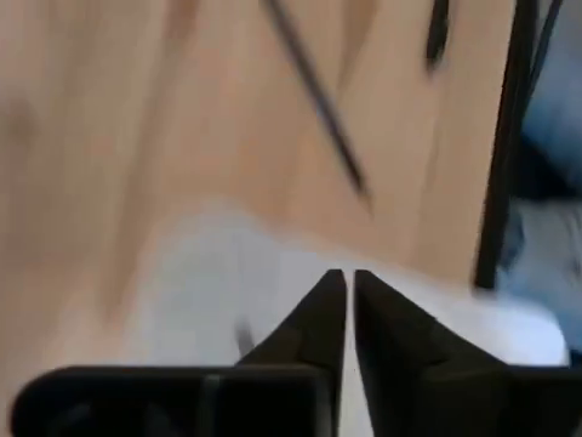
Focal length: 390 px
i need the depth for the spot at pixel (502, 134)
27 centimeters
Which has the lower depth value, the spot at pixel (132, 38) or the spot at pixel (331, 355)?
the spot at pixel (331, 355)
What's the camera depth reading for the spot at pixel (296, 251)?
23 centimeters
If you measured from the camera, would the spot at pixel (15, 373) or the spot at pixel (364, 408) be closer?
the spot at pixel (15, 373)
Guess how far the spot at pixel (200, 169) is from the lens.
22 centimeters
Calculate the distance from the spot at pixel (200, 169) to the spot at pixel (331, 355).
18 centimeters
